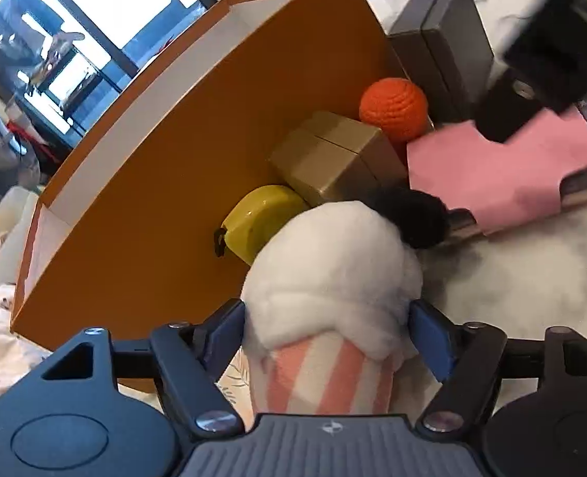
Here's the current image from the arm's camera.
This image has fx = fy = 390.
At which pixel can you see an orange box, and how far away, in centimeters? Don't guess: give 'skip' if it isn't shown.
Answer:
(163,192), 20.3 cm
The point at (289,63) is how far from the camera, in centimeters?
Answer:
20.3 cm
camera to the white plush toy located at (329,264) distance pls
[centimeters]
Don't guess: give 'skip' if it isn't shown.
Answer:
12.7 cm
